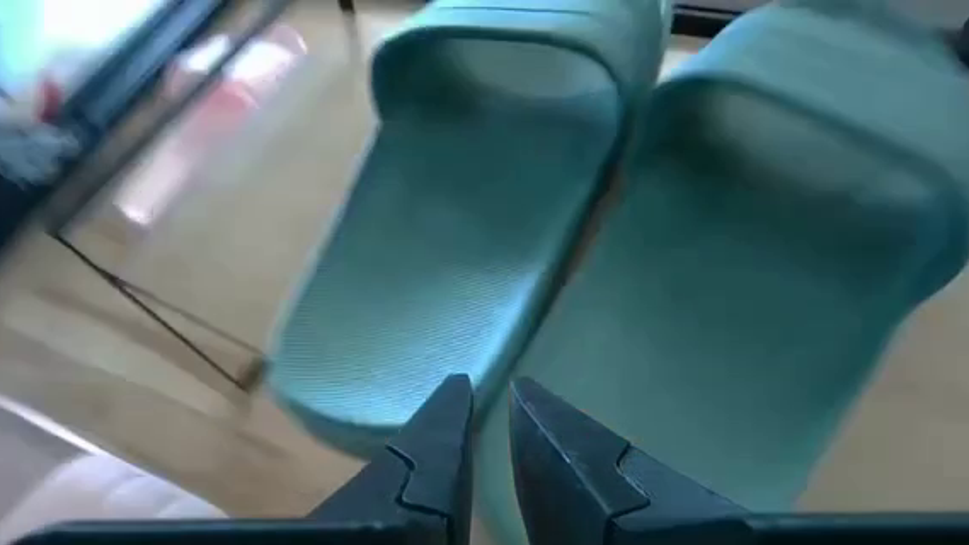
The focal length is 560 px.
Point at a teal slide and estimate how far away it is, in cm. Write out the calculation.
Location: (787, 230)
Opposite edges: (632, 149), (906, 314)
Apparent size = √((906 - 632)² + (314 - 149)²) = 320 px
Actual size ≈ 9.9 cm
Depth = focal length × actual size / apparent size = 560 × 9.9 / 320 = 17.3 cm
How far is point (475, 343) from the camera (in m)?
0.172
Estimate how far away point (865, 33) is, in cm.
19.1
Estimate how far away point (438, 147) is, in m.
0.219
